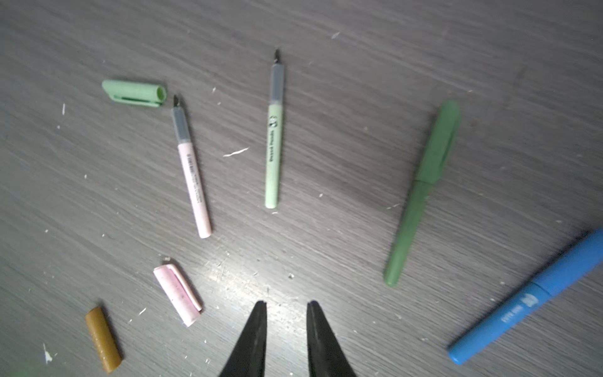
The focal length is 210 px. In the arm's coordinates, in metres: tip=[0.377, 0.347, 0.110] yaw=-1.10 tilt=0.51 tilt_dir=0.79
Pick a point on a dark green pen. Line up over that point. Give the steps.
Dark green pen: at (421, 192)
Going straight down, the gripper lands at: (304, 253)
Offset right in the picture ≈ 0.090 m
Offset up in the picture ≈ 0.049 m
Picture right, in the arm's axes = (cos(yaw), sin(yaw)) = (cos(-1.10), sin(-1.10)) = (0.454, -0.891)
Picture up, in the arm's axes = (-sin(yaw), cos(yaw)) = (0.891, 0.454)
Move = offset right × picture right + offset up × picture up = 0.090 × (0.454, -0.891) + 0.049 × (0.891, 0.454) = (0.085, -0.058) m
Goal = tip + move = (0.377, 0.347) + (0.085, -0.058) = (0.462, 0.289) m
Distance to move = √(0.085² + (-0.058)²) = 0.103 m
Already lined up (within 0.02 m)? 0.103 ≥ 0.02, so no
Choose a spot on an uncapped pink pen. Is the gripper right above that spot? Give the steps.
Uncapped pink pen: at (191, 170)
Going straight down, the gripper lands at: (304, 253)
Offset right in the picture ≈ -0.098 m
Offset up in the picture ≈ 0.070 m
Picture right, in the arm's axes = (cos(yaw), sin(yaw)) = (cos(-1.10), sin(-1.10)) = (0.454, -0.891)
Picture up, in the arm's axes = (-sin(yaw), cos(yaw)) = (0.891, 0.454)
Move = offset right × picture right + offset up × picture up = -0.098 × (0.454, -0.891) + 0.070 × (0.891, 0.454) = (0.018, 0.119) m
Goal = tip + move = (0.377, 0.347) + (0.018, 0.119) = (0.395, 0.466) m
Distance to move = √(0.018² + 0.119²) = 0.120 m
Lined up (within 0.02 m)? 0.120 ≥ 0.02, so no
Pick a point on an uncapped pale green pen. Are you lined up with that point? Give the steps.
Uncapped pale green pen: at (274, 137)
Going straight down, the gripper lands at: (304, 253)
Offset right in the picture ≈ -0.022 m
Offset up in the picture ≈ 0.093 m
Picture right, in the arm's axes = (cos(yaw), sin(yaw)) = (cos(-1.10), sin(-1.10)) = (0.454, -0.891)
Picture up, in the arm's axes = (-sin(yaw), cos(yaw)) = (0.891, 0.454)
Move = offset right × picture right + offset up × picture up = -0.022 × (0.454, -0.891) + 0.093 × (0.891, 0.454) = (0.073, 0.062) m
Goal = tip + move = (0.377, 0.347) + (0.073, 0.062) = (0.450, 0.409) m
Distance to move = √(0.073² + 0.062²) = 0.096 m
Lined up (within 0.02 m)? 0.096 ≥ 0.02, so no
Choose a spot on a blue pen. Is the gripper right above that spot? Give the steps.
Blue pen: at (528, 300)
Going straight down, the gripper lands at: (304, 253)
Offset right in the picture ≈ 0.164 m
Offset up in the picture ≈ -0.024 m
Picture right, in the arm's axes = (cos(yaw), sin(yaw)) = (cos(-1.10), sin(-1.10)) = (0.454, -0.891)
Picture up, in the arm's axes = (-sin(yaw), cos(yaw)) = (0.891, 0.454)
Move = offset right × picture right + offset up × picture up = 0.164 × (0.454, -0.891) + (-0.024) × (0.891, 0.454) = (0.053, -0.157) m
Goal = tip + move = (0.377, 0.347) + (0.053, -0.157) = (0.430, 0.190) m
Distance to move = √(0.053² + (-0.157)²) = 0.166 m
Lined up (within 0.02 m)? 0.166 ≥ 0.02, so no
